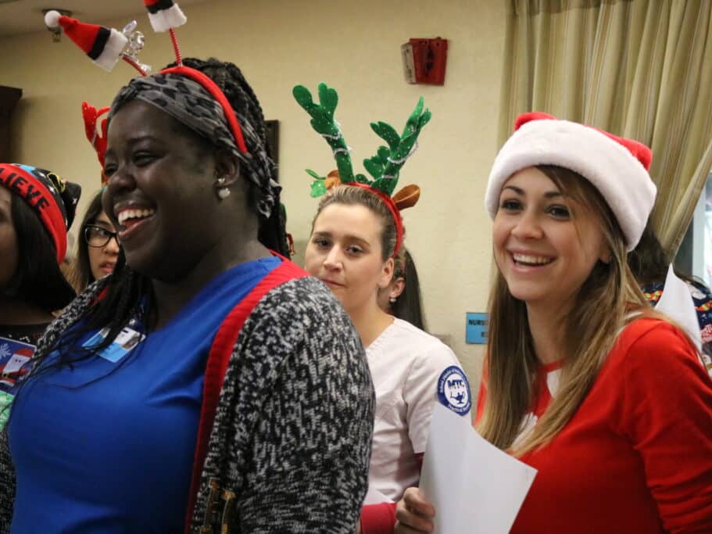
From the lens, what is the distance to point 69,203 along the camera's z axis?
1904 mm

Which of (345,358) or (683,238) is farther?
(683,238)

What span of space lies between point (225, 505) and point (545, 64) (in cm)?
274

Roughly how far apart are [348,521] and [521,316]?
0.68 m

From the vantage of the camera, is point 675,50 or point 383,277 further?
point 675,50

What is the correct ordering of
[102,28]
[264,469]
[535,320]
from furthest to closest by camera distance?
[535,320]
[102,28]
[264,469]

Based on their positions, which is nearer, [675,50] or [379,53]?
[675,50]

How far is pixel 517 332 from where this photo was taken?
143 centimetres

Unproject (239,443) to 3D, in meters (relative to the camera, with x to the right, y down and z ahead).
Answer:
(-0.12, 0.18, 0.84)

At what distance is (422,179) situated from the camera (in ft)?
11.8

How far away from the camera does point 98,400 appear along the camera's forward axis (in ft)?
2.94

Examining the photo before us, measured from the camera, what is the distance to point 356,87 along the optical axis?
3782 mm

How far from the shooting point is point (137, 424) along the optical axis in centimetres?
86

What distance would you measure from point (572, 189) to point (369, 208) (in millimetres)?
943

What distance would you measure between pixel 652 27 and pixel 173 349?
261 cm

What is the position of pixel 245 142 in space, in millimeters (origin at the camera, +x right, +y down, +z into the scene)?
(-137, -154, 996)

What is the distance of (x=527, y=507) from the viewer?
3.86ft

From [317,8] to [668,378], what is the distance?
324 cm

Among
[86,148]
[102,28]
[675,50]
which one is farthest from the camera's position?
[86,148]

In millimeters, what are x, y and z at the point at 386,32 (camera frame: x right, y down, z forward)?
(141, -1085, 3715)

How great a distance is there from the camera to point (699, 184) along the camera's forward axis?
9.37 feet

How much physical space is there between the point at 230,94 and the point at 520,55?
2.47m

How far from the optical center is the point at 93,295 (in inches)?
45.5
